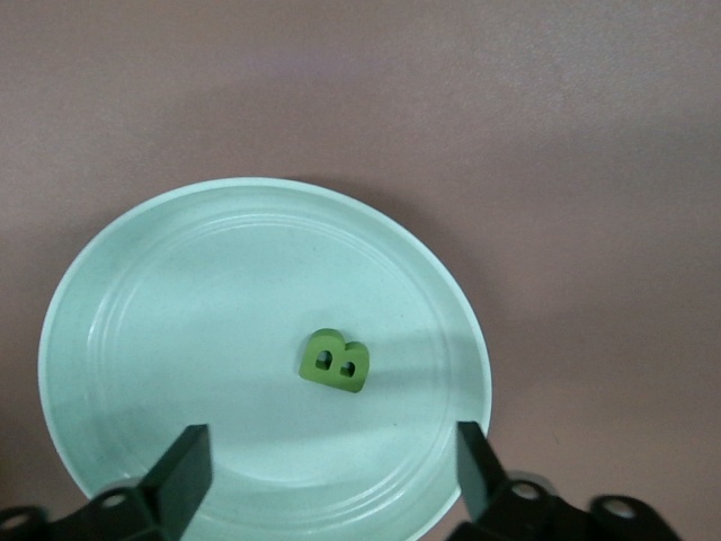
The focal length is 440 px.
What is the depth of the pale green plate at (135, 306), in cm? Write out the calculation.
Physical size ≈ 19.2 cm
Edges: (38, 359), (488, 359)
Size in pixels = 488 − 38 = 450 px
Depth = focal length × physical size ÷ size in pixels = 440 × 19.2 ÷ 450 = 18.8 cm
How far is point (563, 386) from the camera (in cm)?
21.8
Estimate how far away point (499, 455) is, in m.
0.228
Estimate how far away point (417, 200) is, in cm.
19.5
